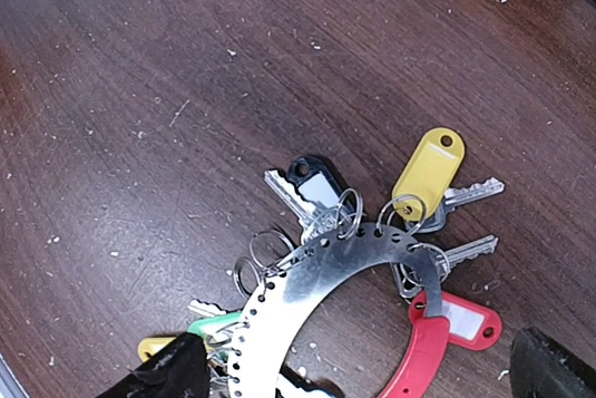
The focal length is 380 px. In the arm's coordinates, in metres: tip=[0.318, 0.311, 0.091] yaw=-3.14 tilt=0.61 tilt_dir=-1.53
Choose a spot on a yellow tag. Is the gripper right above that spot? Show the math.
Yellow tag: pixel (427, 177)
Going straight down, the gripper lands at: (363, 305)
Offset right in the picture ≈ 0.032 m
Offset up in the picture ≈ 0.060 m
Picture right, in the arm's axes = (cos(yaw), sin(yaw)) = (cos(-3.14), sin(-3.14)) = (-1.000, -0.002)
Picture up, in the arm's axes = (-sin(yaw), cos(yaw)) = (0.002, -1.000)
Move = offset right × picture right + offset up × picture up = 0.032 × (-1.000, -0.002) + 0.060 × (0.002, -1.000) = (-0.032, -0.060) m
Goal = tip + move = (0.318, 0.311) + (-0.032, -0.060) = (0.286, 0.251) m
Length of the move = √((-0.032)² + (-0.060)²) = 0.068 m
Lined up (within 0.02 m)? 0.068 ≥ 0.02, so no
